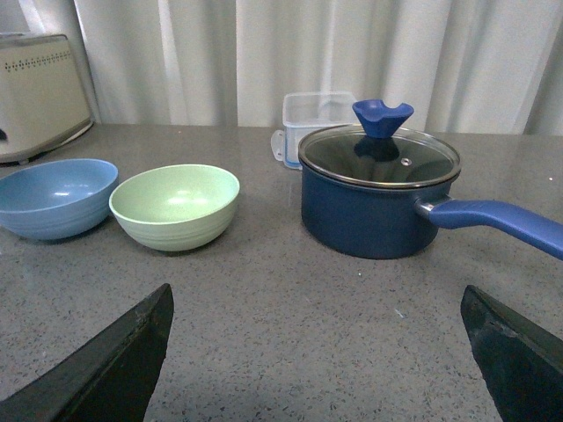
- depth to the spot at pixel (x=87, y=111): 712 millimetres
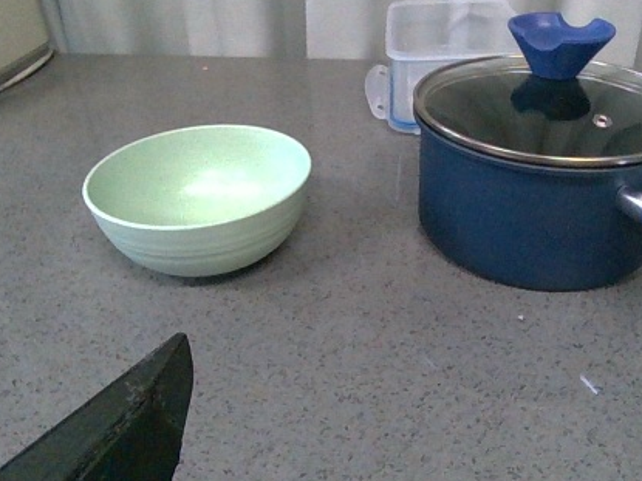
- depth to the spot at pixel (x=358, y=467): 259 millimetres
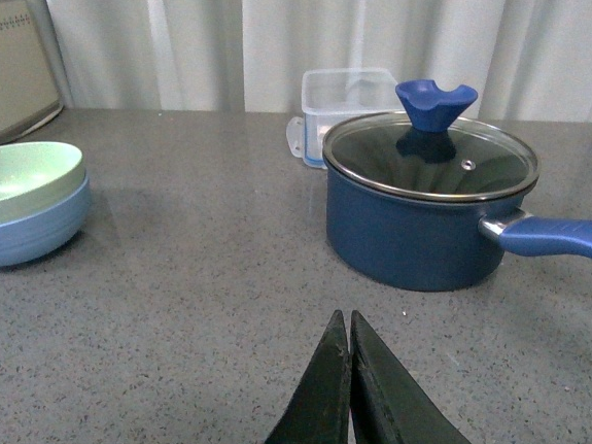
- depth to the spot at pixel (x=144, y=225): 399 millimetres
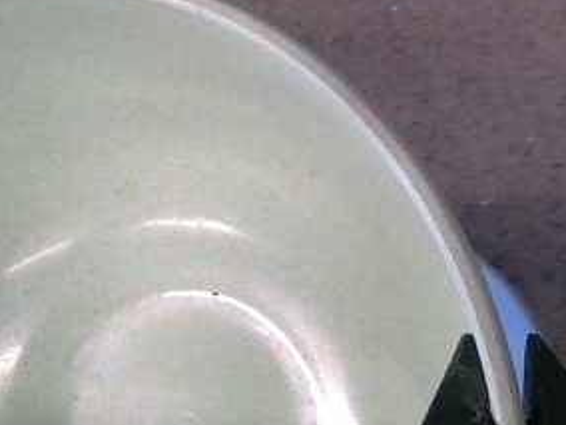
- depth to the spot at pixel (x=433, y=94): 310 millimetres
